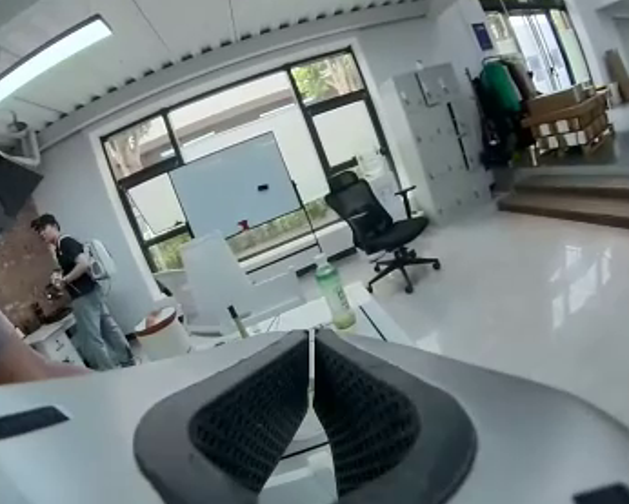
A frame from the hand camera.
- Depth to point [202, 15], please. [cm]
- roughly 177.1 cm
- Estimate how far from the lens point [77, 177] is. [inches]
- roughly 104.3 in
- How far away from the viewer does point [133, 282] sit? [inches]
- roughly 122.2 in
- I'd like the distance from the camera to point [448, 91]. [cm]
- roughly 267.7 cm
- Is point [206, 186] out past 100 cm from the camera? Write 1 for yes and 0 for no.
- 1
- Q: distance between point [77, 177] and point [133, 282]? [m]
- roughly 1.484 m
